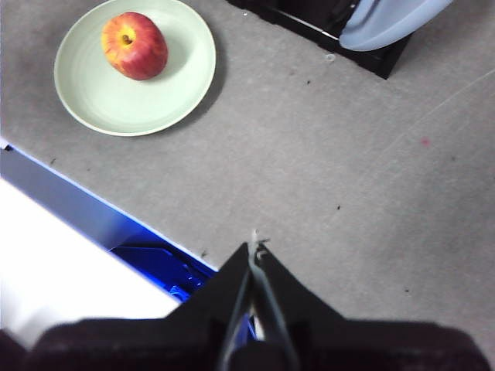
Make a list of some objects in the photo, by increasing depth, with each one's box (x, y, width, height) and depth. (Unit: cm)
red apple: [101, 12, 67, 68]; 39.2 cm
light green plate: [54, 0, 162, 136]; 43.8 cm

